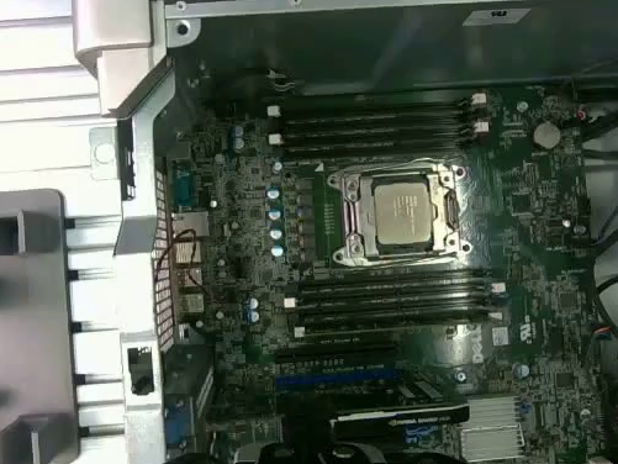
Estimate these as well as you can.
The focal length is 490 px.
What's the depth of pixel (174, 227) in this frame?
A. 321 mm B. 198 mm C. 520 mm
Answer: A
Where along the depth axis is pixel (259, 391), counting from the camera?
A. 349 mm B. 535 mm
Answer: A
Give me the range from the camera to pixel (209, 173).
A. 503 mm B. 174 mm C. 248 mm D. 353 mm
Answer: D
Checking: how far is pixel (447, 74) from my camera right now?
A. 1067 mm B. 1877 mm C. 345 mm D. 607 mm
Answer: C
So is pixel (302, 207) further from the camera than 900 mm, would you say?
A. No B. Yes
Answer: A
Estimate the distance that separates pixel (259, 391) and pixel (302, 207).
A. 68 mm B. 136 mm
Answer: B
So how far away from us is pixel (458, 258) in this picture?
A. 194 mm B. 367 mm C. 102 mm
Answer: B
